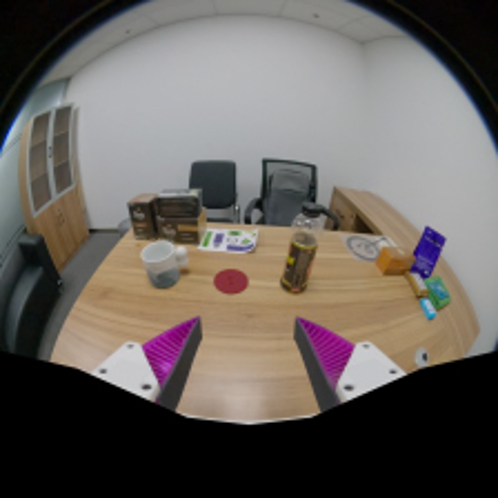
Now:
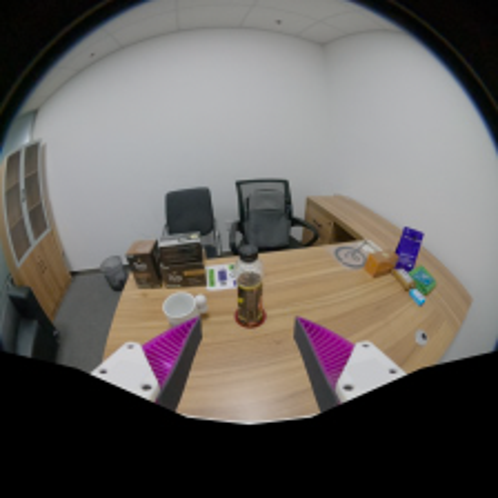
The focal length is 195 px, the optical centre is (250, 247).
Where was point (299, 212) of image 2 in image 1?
[323, 200]
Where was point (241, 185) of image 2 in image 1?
[267, 163]
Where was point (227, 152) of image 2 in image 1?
[259, 130]
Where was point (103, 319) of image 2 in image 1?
hidden
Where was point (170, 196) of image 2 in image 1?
[195, 166]
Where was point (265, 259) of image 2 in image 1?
[269, 231]
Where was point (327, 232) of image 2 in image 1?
[348, 224]
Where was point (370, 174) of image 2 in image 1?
[401, 174]
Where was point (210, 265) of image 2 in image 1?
[209, 228]
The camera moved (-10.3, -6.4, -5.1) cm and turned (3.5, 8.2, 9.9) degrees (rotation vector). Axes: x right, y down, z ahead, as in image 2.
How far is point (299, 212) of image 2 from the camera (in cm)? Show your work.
In image 1: (323, 200)
Lens distortion: too large to triangulate
Depth by eye ~ 203.7 cm
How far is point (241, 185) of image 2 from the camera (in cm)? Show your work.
In image 1: (267, 163)
Lens distortion: too large to triangulate
Depth by eye ~ 143.0 cm
